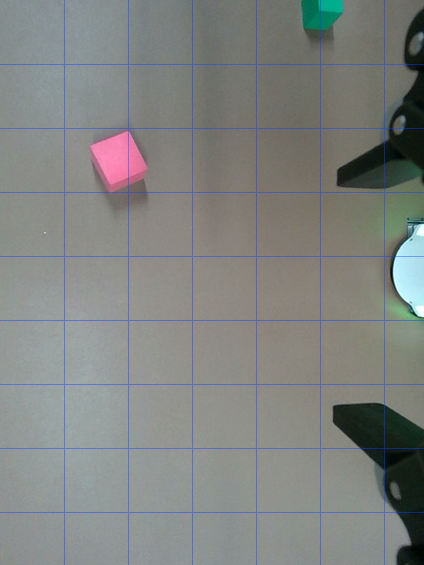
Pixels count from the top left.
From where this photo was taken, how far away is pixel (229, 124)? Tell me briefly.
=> The depth of pixel (229, 124) is 61.5 cm.
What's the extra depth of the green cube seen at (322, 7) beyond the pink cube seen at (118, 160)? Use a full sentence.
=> The depth of the green cube seen at (322, 7) exceeds that of the pink cube seen at (118, 160) by 9.2 cm.
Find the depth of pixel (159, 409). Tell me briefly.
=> Measured from the camera, pixel (159, 409) is 60.6 cm away.
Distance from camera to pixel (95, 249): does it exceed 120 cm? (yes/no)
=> no
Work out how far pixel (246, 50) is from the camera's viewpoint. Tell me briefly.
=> Pixel (246, 50) sits 61.7 cm from the camera.
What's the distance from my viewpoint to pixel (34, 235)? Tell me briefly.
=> Measured from the camera, pixel (34, 235) is 53.9 cm away.
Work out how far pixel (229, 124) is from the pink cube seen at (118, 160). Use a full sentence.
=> From pixel (229, 124) to the pink cube seen at (118, 160) it is 21.5 cm.
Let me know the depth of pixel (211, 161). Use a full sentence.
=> Relative to the camera, pixel (211, 161) sits at a depth of 60.9 cm.
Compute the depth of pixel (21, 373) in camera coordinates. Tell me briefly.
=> The camera sees pixel (21, 373) at a depth of 54.4 cm.
